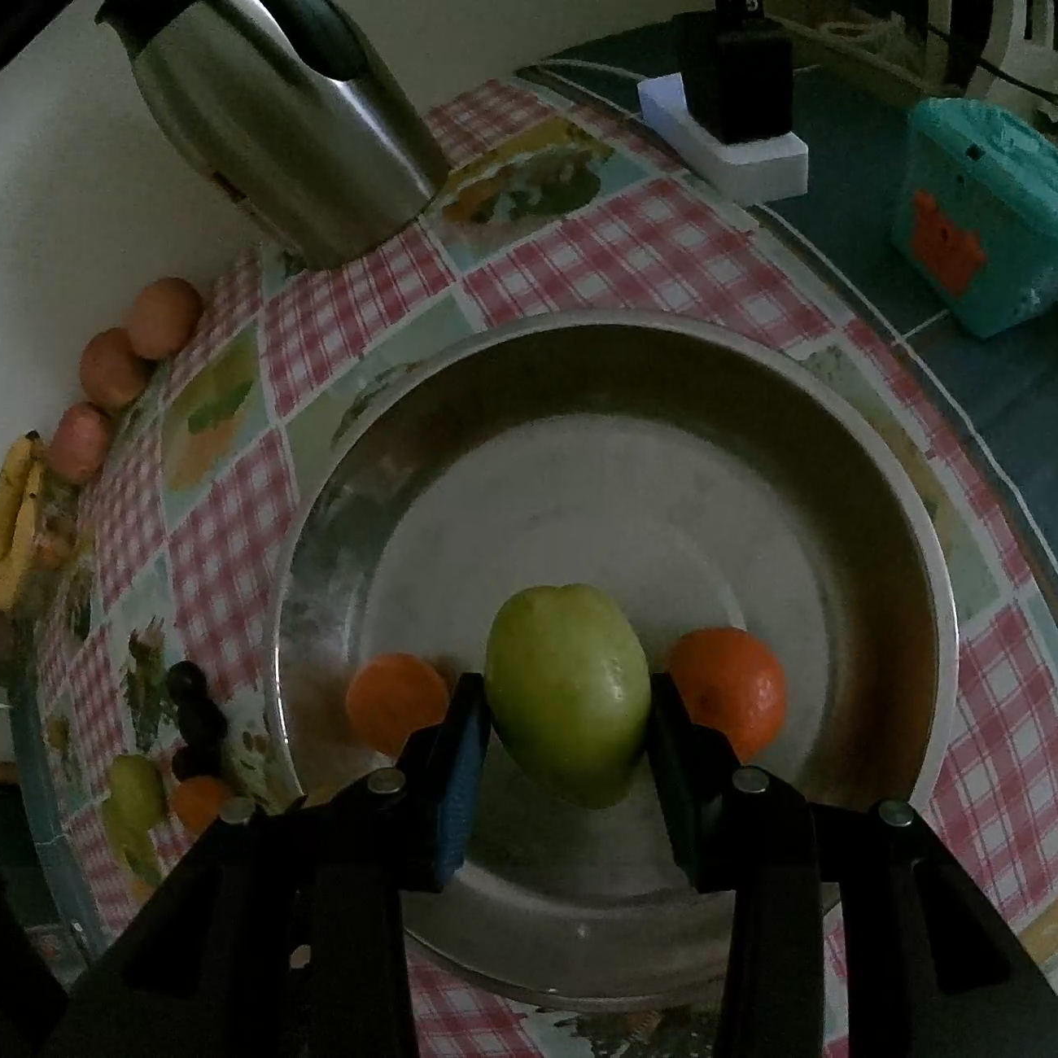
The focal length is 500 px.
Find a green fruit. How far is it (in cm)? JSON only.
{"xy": [567, 692], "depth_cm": 10.0}
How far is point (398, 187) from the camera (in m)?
0.23
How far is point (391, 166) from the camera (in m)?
0.21
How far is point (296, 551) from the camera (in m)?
0.17
